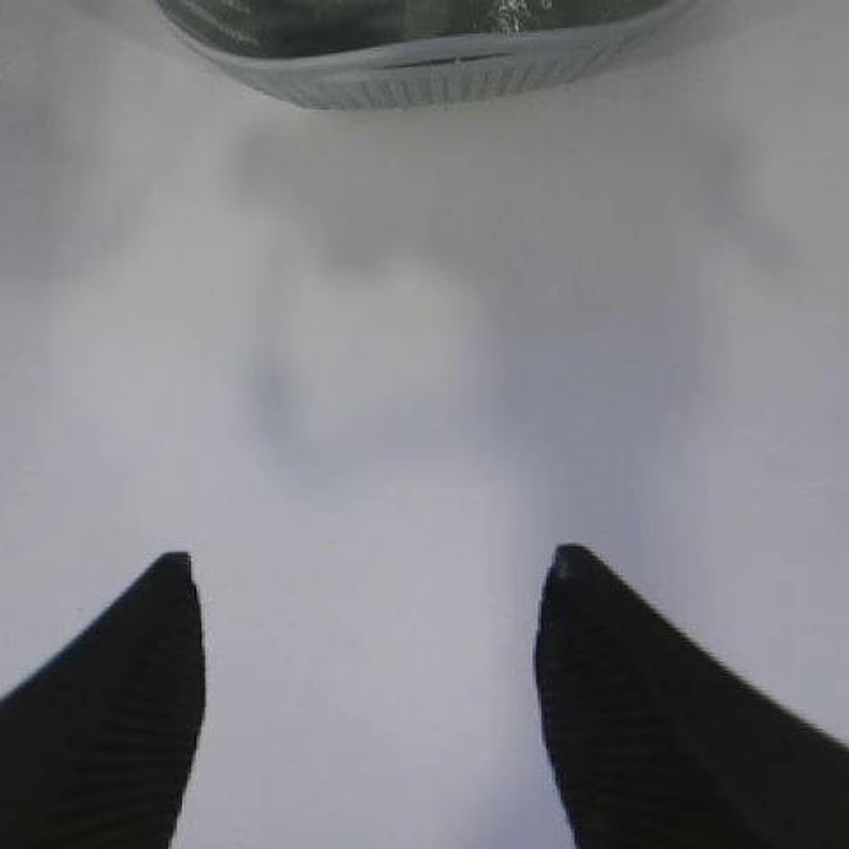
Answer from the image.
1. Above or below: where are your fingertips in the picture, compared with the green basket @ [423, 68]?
Below
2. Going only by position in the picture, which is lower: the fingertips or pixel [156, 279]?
The fingertips
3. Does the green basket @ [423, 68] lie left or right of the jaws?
Right
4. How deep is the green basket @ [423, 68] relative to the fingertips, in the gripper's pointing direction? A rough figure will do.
Approx. 0.13 m
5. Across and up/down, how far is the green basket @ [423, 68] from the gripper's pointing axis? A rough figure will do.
0.02 m to the right, 0.06 m up
